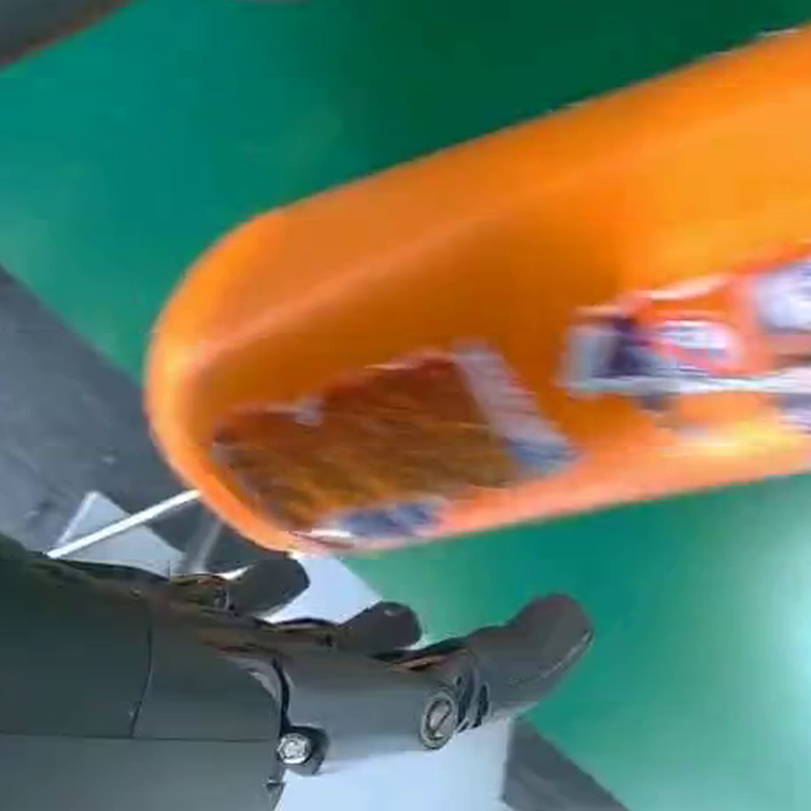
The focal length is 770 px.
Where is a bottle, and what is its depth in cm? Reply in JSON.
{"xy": [650, 335], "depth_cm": 12.8}
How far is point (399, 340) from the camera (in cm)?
14.7
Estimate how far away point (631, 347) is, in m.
0.13
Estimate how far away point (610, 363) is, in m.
0.14
